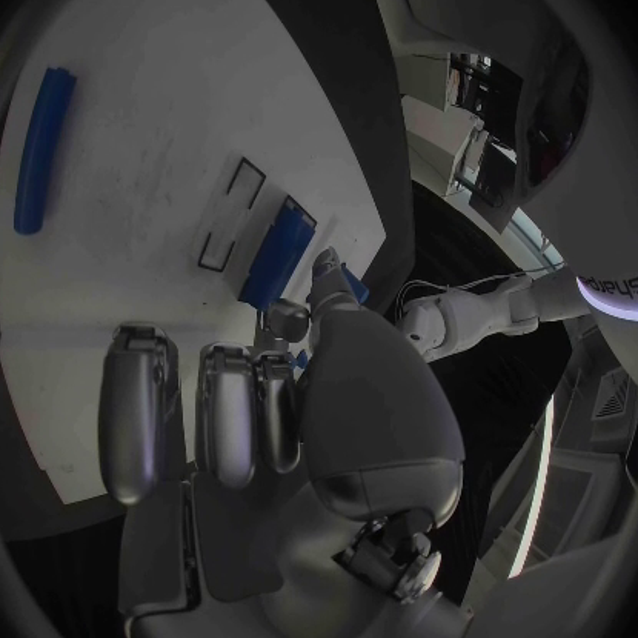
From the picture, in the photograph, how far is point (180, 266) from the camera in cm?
11.3

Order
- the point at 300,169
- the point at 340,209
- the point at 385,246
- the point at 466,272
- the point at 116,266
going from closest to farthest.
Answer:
the point at 116,266, the point at 300,169, the point at 340,209, the point at 385,246, the point at 466,272

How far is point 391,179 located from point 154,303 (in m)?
0.297

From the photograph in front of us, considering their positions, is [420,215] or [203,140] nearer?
[203,140]

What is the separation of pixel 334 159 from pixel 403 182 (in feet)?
0.599

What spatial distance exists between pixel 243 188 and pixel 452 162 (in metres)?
1.423

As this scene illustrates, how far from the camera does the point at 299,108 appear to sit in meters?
0.115

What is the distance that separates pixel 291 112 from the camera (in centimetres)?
11.3

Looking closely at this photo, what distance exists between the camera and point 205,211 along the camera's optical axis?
10.8 cm

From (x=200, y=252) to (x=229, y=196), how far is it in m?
0.036

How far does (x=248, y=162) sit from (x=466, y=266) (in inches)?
51.45

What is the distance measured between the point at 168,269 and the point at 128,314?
0.036 meters

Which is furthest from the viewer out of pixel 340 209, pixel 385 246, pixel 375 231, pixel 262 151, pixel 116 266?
pixel 385 246

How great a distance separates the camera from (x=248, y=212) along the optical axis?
5.19 inches

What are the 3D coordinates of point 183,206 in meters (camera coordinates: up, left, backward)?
(0.053, 0.077, -0.096)

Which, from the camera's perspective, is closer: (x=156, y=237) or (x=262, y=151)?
(x=156, y=237)

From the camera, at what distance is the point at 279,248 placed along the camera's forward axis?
0.452 feet

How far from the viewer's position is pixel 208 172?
0.319ft

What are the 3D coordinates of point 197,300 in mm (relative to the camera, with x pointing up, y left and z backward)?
(12, 90, -136)

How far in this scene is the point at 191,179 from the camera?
92mm

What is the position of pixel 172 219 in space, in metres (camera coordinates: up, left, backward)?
(0.048, 0.083, -0.095)

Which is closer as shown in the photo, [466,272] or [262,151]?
[262,151]

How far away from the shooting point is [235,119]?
0.091 meters
